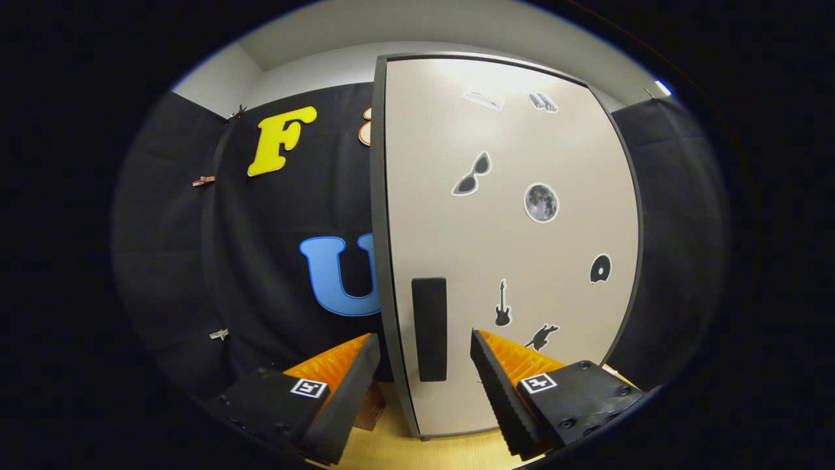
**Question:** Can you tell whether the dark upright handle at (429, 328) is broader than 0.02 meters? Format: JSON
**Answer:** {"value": true}

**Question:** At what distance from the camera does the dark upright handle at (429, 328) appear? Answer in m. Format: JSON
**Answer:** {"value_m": 0.209}

